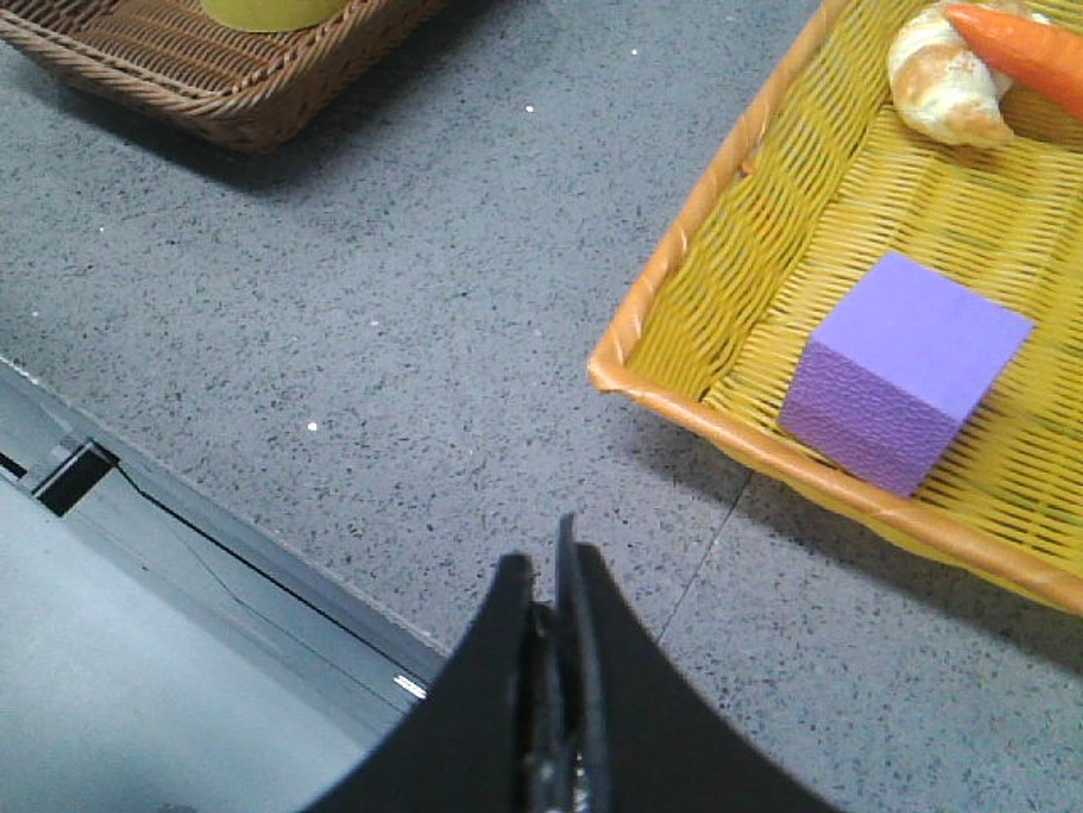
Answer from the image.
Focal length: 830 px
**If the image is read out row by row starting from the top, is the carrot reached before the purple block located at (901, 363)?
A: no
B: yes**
B

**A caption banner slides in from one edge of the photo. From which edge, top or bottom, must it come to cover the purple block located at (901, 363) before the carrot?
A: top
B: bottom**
B

